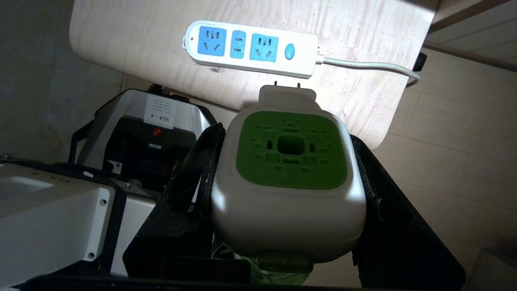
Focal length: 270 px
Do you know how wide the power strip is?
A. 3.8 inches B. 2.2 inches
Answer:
B
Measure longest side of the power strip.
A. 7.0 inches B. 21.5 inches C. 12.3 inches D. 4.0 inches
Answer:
A
